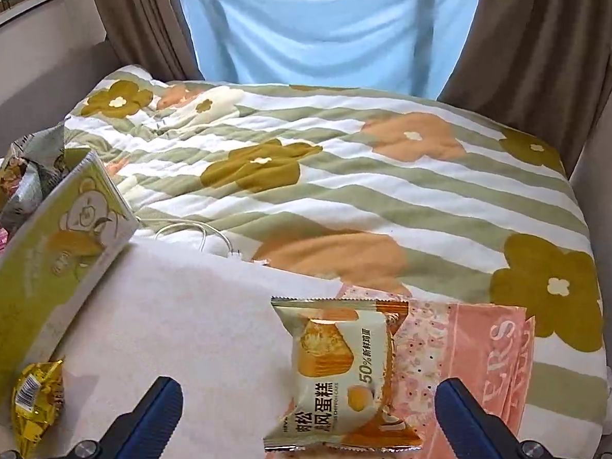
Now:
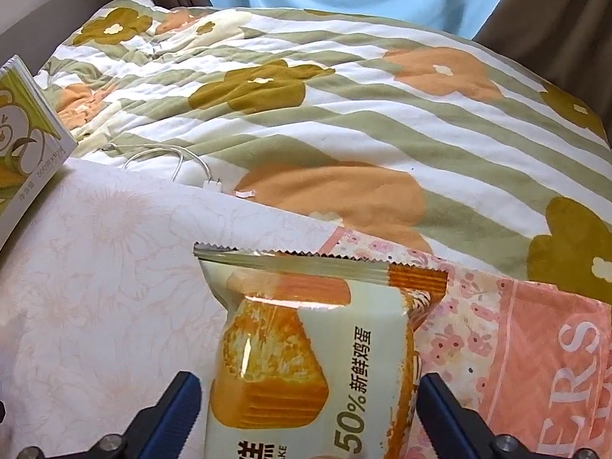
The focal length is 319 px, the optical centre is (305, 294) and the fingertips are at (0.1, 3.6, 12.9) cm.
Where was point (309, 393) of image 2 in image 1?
[345, 358]
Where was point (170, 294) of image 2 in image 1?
[247, 329]
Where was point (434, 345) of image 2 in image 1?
[407, 345]
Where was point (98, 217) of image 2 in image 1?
[174, 282]
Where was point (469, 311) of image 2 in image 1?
[428, 325]
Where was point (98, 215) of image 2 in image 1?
[174, 280]
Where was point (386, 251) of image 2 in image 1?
[374, 295]
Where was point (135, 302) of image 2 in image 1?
[222, 336]
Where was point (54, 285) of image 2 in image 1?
[148, 329]
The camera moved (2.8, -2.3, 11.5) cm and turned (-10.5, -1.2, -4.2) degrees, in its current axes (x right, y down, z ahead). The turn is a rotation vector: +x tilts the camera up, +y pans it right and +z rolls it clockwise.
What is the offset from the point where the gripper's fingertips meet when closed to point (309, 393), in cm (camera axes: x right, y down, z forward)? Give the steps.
In image 1: (345, 358)
Lens distortion: small
Corrected for the turn = (345, 358) rotated by (10.5, 1.2, 4.2) degrees = (348, 302)
Shift in y = 302 - 393 = -91 px
Pixels from centre = 302 - 294 = 8 px
Depth = (focal length * move down - pixels from centre * move ahead) / shift = (319 * (-2.3) - 8 * 11.5) / (-91) = (-733.7 - 92) / (-91) = -825.7 / (-91) = 9.1 cm
Right of the camera = (x - centre x) * depth / focal length = (309 - 305) * 9.1 / 319 = 0.1 cm
Down from the camera = (y - centre y) * depth / focal length = (393 - 294) * 9.1 / 319 = 2.8 cm
From the fingertips = (right, down, depth) - fingertips = (0.1, 2.8, 9.1) - (0.1, 3.6, 12.9) = (0.0, -0.8, -3.8) cm
Between the fingers? maybe
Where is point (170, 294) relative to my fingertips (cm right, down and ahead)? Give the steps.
In image 1: (247, 329)
Lens distortion: small
Corrected for the turn = (247, 329) rotated by (10.5, 1.2, 4.2) degrees = (254, 266)
Shift in x = 254 - 170 = 84 px
Pixels from centre = 254 - 305 = -51 px
Depth = (focal length * move right - pixels from centre * move ahead) / shift = (319 * 2.8 - (-51) * 11.5) / 84 = (893.2 - (-586.5)) / 84 = 1479.7 / 84 = 17.6 cm
Right of the camera: about -7.9 cm
Down from the camera: about 0.0 cm
From the fingertips = (right, down, depth) - fingertips = (-7.9, 0.0, 17.6) - (0.1, 3.6, 12.9) = (-8.0, -3.6, 4.7) cm
Between the fingers? no
